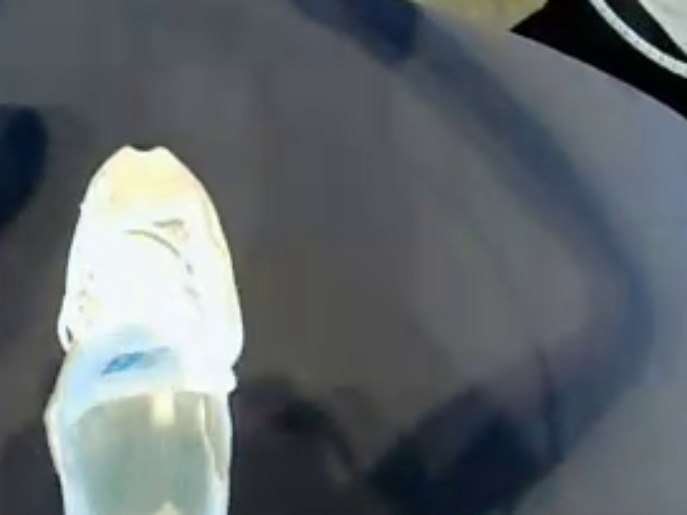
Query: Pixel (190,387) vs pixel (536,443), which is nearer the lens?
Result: Pixel (190,387).
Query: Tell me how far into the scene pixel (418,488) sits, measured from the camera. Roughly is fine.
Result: 0.38 metres.
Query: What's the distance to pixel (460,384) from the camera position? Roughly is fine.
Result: 0.41 metres.
